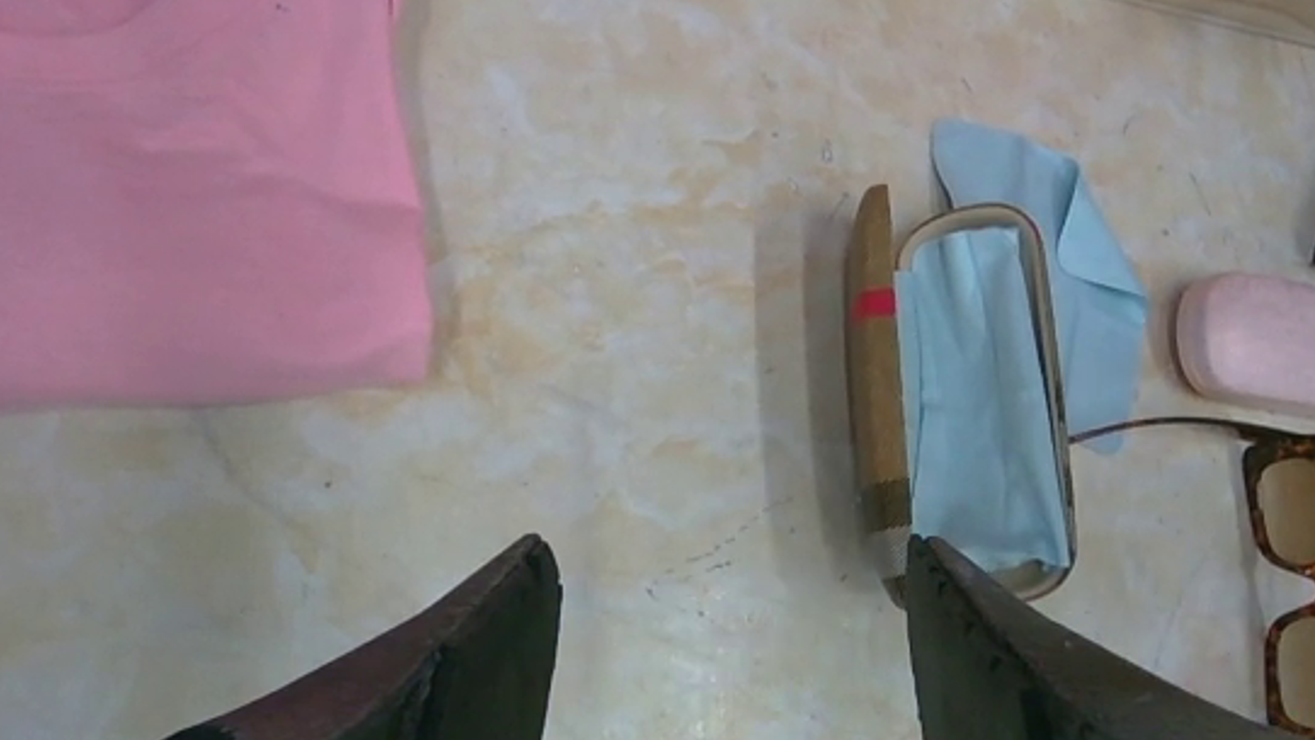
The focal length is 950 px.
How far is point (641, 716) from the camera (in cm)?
32.8
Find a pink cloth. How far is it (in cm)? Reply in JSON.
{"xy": [185, 219], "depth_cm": 27.6}
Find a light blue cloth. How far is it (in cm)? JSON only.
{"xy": [976, 413], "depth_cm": 37.4}
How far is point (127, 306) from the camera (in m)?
0.262
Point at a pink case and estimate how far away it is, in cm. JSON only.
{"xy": [1274, 343], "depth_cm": 44.4}
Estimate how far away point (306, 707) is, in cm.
8.3
